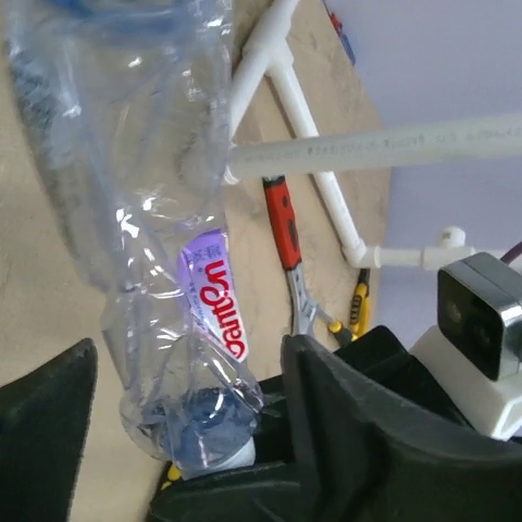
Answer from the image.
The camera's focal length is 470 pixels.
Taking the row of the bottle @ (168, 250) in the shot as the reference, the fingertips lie below it.
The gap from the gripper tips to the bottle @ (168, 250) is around 30 mm.
